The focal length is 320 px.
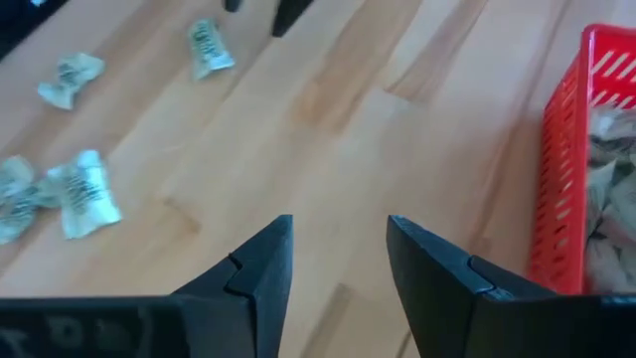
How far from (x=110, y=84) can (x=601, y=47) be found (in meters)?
0.317

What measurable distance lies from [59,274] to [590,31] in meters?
0.325

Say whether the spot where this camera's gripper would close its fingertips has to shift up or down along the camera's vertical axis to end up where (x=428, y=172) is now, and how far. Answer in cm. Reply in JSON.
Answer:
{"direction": "up", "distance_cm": 2.2}

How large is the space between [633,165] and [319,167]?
0.164 m

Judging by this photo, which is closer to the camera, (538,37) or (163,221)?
(163,221)

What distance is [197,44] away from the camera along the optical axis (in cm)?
24.0

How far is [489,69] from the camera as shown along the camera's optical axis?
0.229 meters

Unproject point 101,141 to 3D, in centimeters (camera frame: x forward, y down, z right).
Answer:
(22.5, -2.5, -14.9)

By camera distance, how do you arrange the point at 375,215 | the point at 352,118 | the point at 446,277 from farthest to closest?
the point at 352,118
the point at 375,215
the point at 446,277

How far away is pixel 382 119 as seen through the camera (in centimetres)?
21.9

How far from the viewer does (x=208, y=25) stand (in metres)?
0.248

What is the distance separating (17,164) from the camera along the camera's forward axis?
0.212 metres

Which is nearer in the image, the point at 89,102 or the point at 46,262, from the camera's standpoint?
the point at 46,262

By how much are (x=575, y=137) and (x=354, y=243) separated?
0.122 metres

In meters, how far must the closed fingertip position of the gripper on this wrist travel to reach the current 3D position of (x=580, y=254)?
0.098

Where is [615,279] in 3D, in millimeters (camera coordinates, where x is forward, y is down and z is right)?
(142, 45, 133)

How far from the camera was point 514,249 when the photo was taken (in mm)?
183

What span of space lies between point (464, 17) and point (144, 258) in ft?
0.928

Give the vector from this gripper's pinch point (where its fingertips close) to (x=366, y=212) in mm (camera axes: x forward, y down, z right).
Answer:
(87, 2, 20)

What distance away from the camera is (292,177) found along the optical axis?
0.207m

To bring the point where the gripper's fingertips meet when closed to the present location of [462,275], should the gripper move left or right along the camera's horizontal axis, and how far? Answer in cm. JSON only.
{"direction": "right", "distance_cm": 2.0}

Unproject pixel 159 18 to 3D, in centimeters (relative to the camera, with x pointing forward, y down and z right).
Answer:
(26.6, -13.2, -12.9)

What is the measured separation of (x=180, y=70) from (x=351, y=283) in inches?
7.74

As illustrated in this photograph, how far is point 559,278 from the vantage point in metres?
0.136

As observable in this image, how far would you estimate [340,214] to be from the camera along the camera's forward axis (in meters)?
0.196

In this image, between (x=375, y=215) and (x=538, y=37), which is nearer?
(x=375, y=215)

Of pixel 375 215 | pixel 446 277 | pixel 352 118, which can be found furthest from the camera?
pixel 352 118
